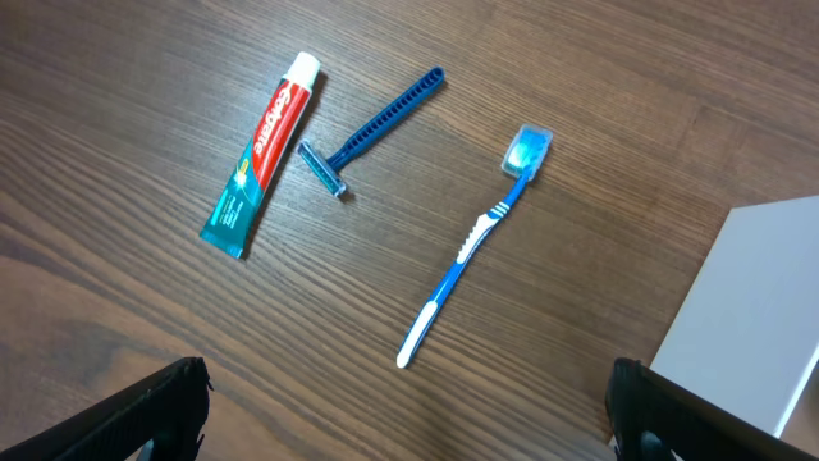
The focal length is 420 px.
Given the gripper's current pointing direction, how far ahead of the fingertips is the toothpaste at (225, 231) in centimetres? No need to be exact. Say it as you would aloud.
eighteen centimetres
What's the sideways correction so the jaws line up with the toothpaste in centimetres? No need to be exact. Say it as you would aloud.
twelve centimetres to the left
